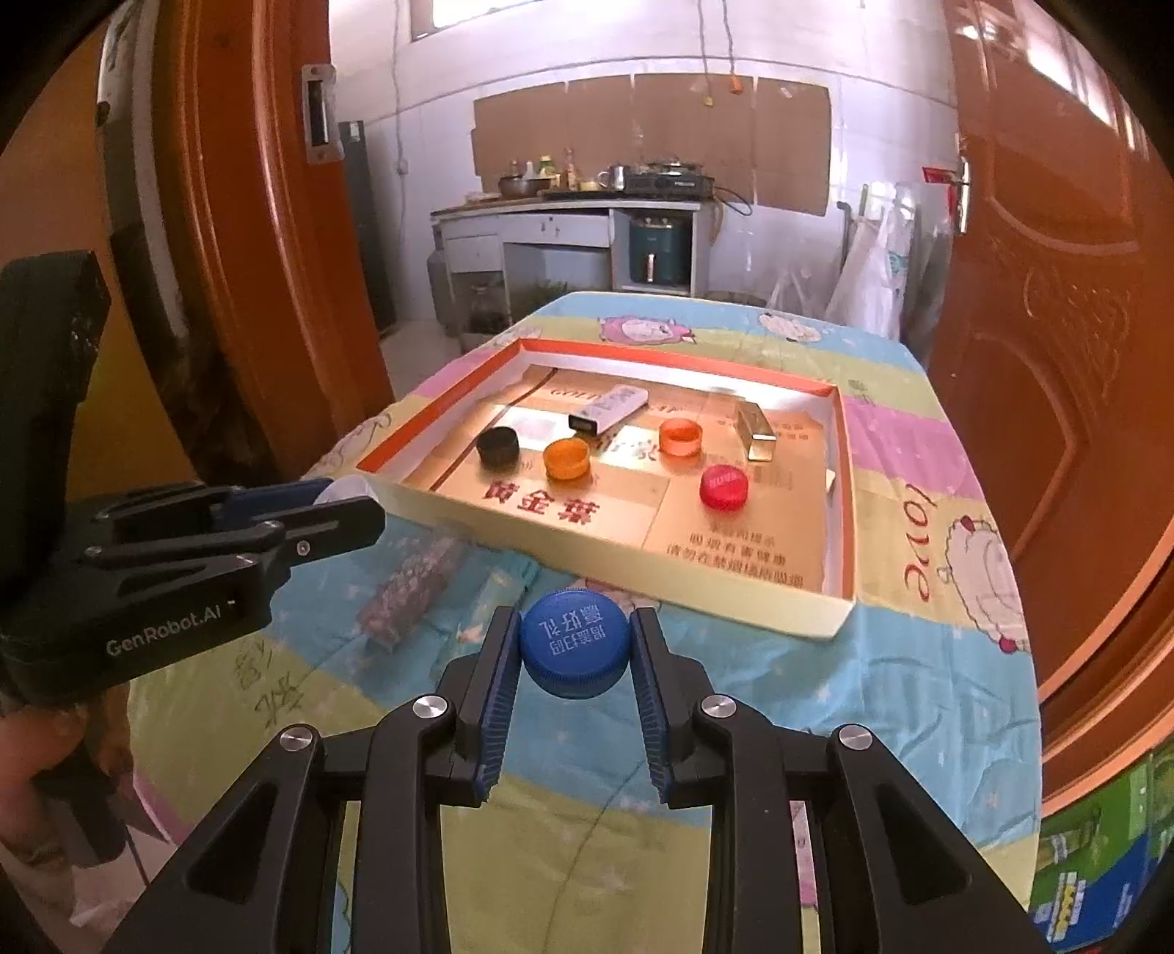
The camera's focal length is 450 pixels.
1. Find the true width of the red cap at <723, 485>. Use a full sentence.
The physical width of the red cap at <723, 485> comes out to 0.029 m.
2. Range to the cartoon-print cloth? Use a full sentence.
The camera sees the cartoon-print cloth at a depth of 0.129 m.
